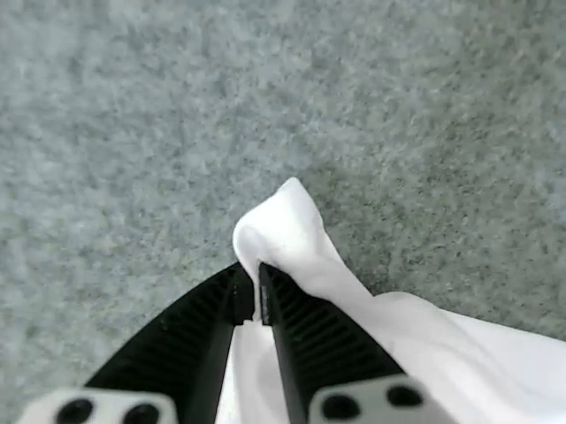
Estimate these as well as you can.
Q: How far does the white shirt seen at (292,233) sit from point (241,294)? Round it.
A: About 2 centimeters
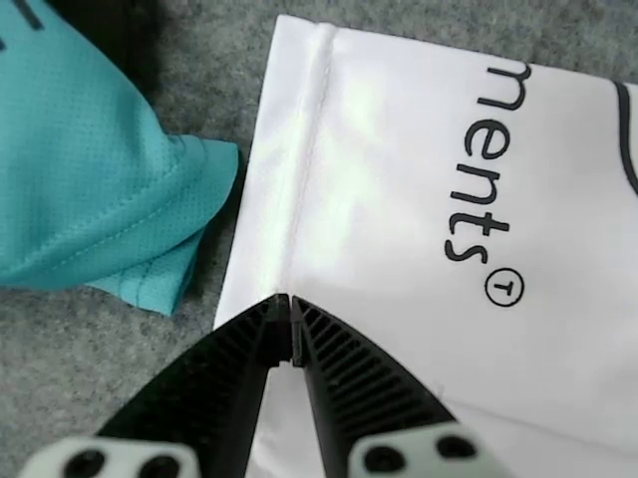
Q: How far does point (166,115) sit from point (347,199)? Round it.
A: About 6 centimeters
